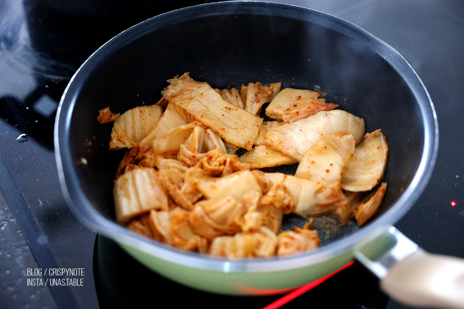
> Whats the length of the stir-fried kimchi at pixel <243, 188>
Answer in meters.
About 0.150 m.
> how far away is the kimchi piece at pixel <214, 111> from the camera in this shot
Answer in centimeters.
About 29.2 cm.
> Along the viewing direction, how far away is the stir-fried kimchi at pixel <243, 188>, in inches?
About 9.6 in.
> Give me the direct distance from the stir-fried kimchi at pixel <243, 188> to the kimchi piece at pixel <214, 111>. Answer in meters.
About 0.067 m.
